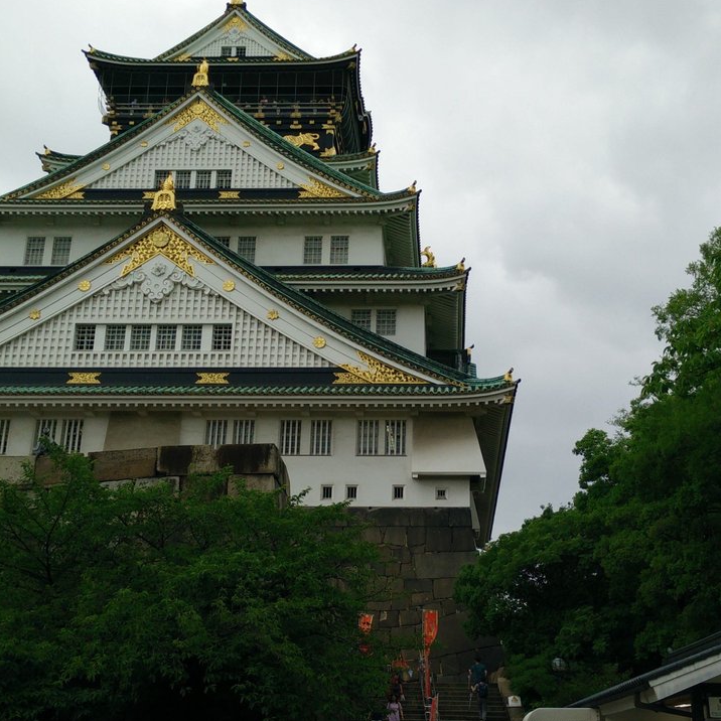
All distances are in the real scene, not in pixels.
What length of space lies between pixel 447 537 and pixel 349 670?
1297 centimetres

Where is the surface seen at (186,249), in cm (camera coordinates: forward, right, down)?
(3078, -517, -331)

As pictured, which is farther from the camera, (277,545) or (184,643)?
(277,545)

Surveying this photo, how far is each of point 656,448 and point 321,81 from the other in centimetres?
3044

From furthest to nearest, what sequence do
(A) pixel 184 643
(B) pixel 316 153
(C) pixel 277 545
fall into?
(B) pixel 316 153 > (C) pixel 277 545 > (A) pixel 184 643

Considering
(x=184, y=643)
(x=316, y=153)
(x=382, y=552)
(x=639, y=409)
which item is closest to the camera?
(x=184, y=643)

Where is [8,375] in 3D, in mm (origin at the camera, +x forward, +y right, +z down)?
(29553, -10058, 417)

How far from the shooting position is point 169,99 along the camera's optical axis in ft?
144

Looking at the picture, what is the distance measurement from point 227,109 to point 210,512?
2537 cm

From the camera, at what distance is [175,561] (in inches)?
595

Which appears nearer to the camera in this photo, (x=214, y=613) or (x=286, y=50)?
(x=214, y=613)

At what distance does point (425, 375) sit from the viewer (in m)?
28.1

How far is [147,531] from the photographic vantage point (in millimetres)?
15452

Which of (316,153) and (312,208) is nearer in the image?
(312,208)

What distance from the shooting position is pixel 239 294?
3008cm

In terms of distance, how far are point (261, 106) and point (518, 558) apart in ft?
89.3

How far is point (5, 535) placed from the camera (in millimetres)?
14958

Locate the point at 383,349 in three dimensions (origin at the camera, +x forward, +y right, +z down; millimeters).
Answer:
(28622, 629, -293)

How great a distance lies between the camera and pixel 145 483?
18630 mm

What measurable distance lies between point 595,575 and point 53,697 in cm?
1239

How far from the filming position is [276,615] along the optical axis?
13639 mm

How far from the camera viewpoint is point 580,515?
22.7 meters

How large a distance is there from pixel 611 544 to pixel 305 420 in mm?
11646
